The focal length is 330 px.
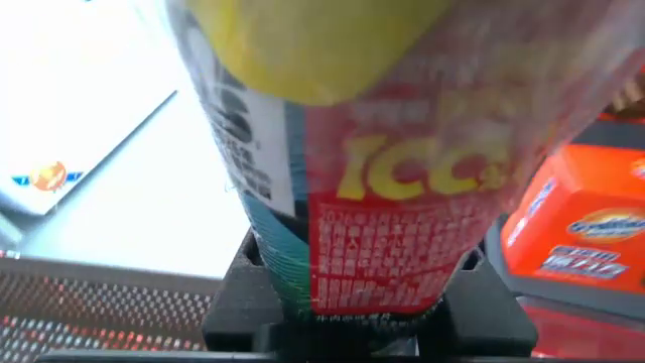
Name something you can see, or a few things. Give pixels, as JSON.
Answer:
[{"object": "canister", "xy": [404, 172]}]

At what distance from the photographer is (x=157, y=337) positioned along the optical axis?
0.36 metres
